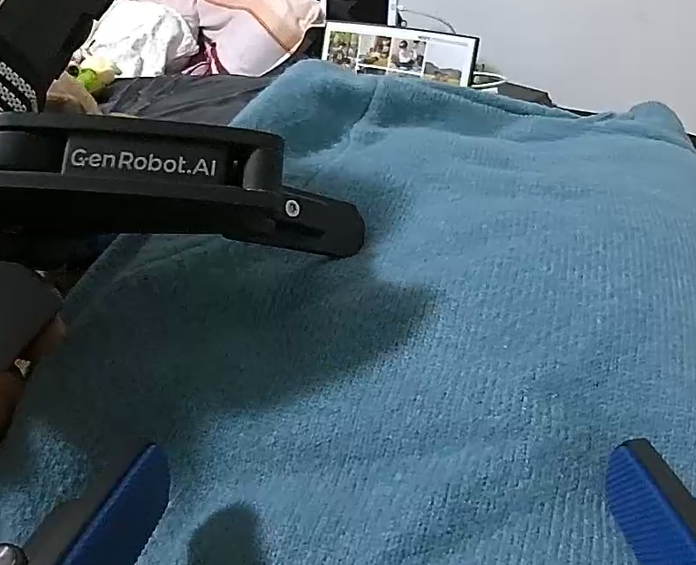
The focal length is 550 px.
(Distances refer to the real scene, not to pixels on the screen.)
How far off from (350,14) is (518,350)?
3.219ft

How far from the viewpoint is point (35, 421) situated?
0.431ft

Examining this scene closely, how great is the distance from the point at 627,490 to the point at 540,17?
995 millimetres

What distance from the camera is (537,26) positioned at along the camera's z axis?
2.930 ft

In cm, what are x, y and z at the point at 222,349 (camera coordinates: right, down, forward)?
(-3.7, 1.9, 15.6)

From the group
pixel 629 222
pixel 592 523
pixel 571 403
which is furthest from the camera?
pixel 629 222

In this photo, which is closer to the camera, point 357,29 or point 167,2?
point 357,29

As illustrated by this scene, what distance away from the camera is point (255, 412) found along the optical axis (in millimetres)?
141

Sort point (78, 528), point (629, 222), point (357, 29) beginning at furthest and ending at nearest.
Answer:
point (357, 29)
point (629, 222)
point (78, 528)

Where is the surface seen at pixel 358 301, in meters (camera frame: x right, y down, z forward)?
(0.003, 0.006, 0.163)

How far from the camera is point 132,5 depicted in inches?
52.75

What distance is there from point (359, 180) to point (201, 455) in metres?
0.122

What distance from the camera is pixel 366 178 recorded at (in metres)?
0.211

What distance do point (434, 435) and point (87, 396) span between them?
0.097 metres

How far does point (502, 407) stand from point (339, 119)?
0.160m

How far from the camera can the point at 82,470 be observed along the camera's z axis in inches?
4.89

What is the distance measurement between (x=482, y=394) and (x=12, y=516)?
130 millimetres

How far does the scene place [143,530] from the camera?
0.097 metres

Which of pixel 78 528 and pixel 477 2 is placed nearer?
pixel 78 528

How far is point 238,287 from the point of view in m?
0.170

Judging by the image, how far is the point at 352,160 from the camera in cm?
22.2

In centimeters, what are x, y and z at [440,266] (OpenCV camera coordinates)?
(2.9, -0.5, 16.8)

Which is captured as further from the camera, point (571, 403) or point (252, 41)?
point (252, 41)
